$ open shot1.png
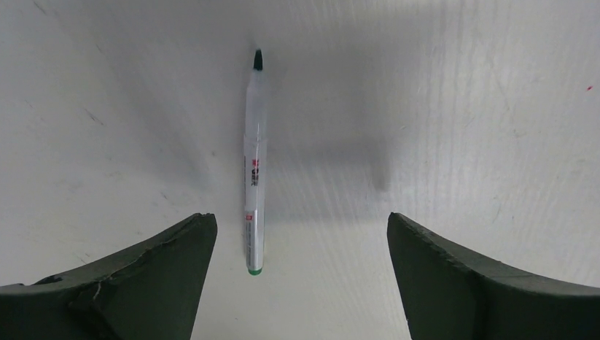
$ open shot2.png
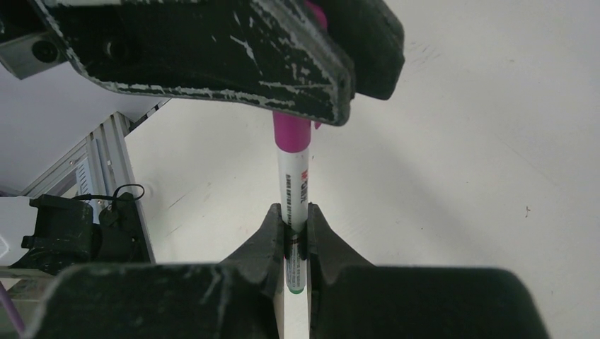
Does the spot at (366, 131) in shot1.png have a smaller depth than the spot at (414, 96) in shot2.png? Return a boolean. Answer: true
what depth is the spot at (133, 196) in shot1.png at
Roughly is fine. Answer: 0.17 metres
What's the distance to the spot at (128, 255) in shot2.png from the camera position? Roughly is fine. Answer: 0.44 metres
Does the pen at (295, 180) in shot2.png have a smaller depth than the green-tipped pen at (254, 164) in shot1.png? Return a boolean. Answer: true
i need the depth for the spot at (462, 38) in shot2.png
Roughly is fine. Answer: 0.38 metres
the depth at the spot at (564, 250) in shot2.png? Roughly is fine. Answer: 0.27 metres
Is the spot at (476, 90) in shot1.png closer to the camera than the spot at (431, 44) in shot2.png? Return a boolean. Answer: true
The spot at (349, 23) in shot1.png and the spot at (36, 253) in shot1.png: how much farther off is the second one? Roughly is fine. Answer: 0.11 metres
